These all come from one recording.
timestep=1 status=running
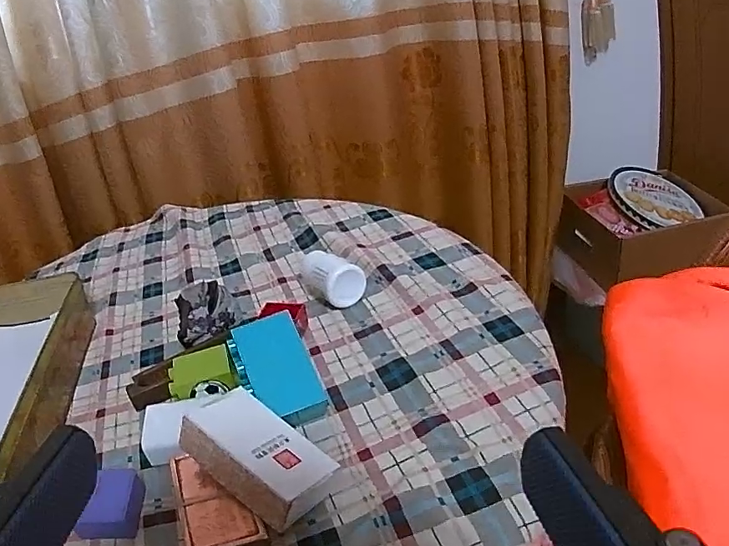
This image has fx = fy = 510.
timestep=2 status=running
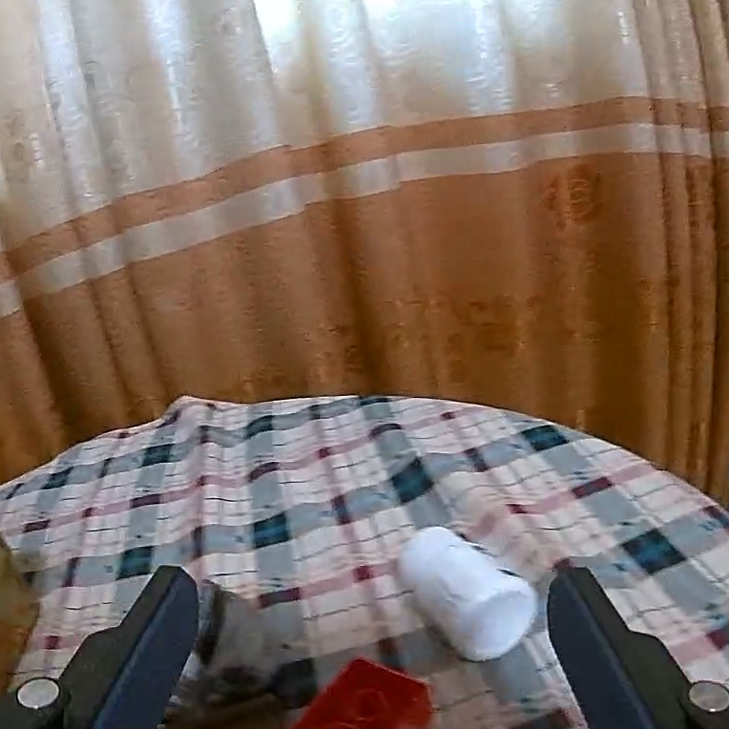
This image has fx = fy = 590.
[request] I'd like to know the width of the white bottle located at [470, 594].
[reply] That'd be about 0.033 m.
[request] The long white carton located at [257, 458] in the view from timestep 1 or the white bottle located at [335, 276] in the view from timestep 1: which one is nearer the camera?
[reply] The long white carton.
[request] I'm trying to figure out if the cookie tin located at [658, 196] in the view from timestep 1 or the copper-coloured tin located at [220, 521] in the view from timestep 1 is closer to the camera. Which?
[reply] Closer: the copper-coloured tin
